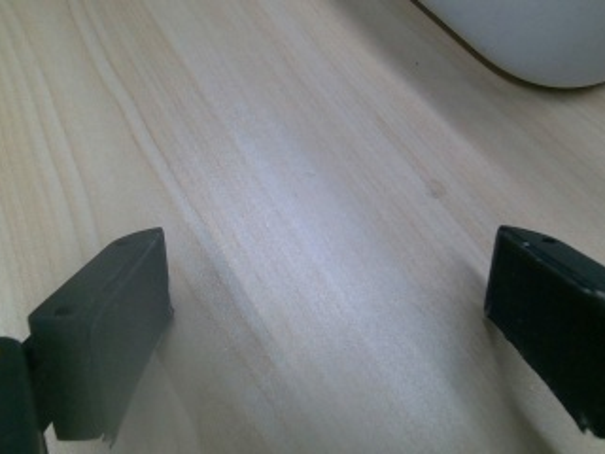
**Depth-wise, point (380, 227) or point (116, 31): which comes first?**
point (380, 227)

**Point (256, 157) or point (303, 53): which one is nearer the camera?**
point (256, 157)

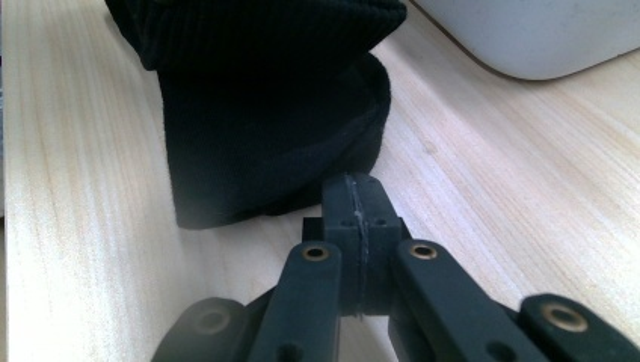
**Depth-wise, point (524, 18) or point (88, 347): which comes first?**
point (88, 347)

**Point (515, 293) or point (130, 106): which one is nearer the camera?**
point (515, 293)

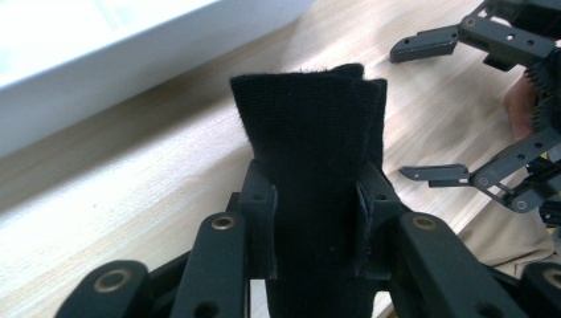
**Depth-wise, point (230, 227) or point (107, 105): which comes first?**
point (230, 227)

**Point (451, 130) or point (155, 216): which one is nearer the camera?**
point (155, 216)

